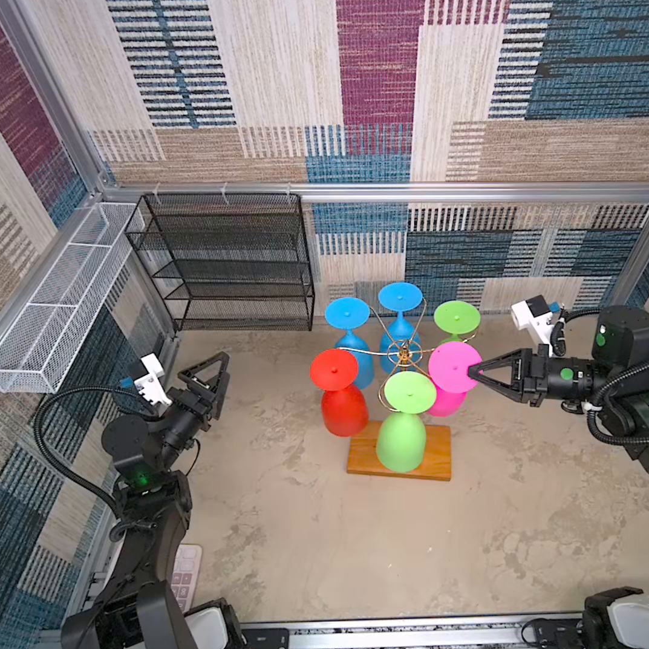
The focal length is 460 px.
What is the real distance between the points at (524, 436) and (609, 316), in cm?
50.8
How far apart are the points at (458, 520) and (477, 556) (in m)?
0.07
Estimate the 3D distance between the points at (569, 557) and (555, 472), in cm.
17.3
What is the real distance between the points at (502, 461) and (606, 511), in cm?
21.5
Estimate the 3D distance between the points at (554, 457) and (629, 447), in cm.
45.6
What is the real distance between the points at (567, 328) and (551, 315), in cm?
2.8
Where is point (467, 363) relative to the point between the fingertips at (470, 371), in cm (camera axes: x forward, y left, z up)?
0.0, 0.3, 1.1
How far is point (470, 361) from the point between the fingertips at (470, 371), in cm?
1.5
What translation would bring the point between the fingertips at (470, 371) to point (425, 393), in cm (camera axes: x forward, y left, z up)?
1.6, 6.1, -3.2
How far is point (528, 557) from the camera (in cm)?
84.5
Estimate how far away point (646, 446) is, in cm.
50.8
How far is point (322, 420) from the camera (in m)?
0.81
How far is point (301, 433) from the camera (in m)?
1.01
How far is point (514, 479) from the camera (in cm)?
94.3
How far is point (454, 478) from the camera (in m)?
0.94
